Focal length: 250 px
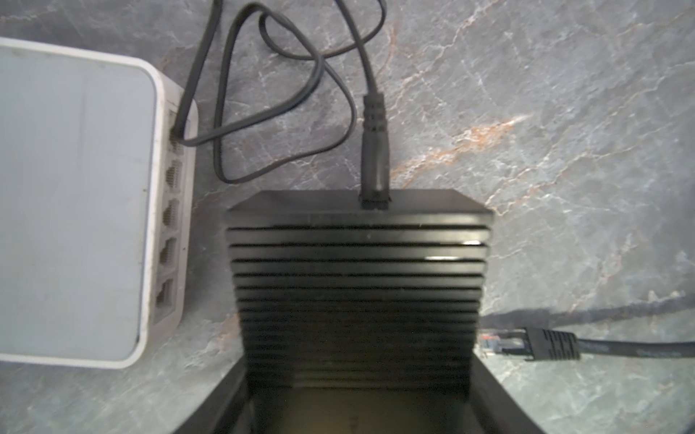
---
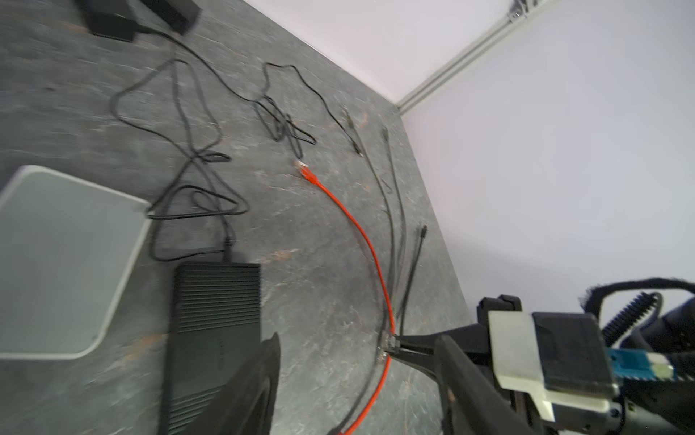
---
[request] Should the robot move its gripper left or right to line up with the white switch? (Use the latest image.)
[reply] left
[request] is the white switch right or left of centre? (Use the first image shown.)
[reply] left
